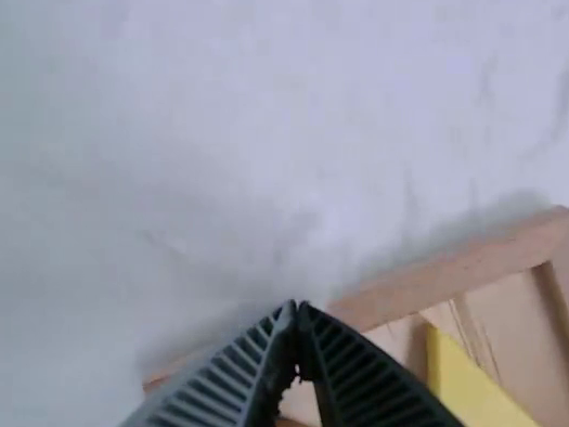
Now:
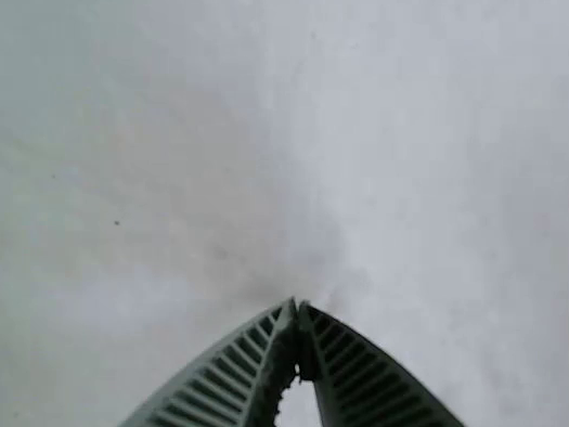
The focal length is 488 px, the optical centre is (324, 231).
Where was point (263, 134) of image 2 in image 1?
out of view
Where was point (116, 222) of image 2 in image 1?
out of view
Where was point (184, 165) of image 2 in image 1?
out of view
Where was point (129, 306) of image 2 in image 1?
out of view
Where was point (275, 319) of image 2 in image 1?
on the gripper
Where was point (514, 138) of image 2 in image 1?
[34, 1]
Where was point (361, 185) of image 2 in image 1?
out of view
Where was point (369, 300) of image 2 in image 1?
[4, 211]
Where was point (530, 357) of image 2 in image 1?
[178, 201]
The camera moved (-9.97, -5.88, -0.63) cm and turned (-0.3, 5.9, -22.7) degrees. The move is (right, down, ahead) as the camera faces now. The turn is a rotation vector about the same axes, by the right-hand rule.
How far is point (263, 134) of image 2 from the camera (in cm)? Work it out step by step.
Match in image 1: out of view, so can't triangulate
Depth by eye ≈ 11.7 cm
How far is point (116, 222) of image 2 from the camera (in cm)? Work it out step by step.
Match in image 1: out of view, so can't triangulate
Depth by eye ≈ 12.2 cm
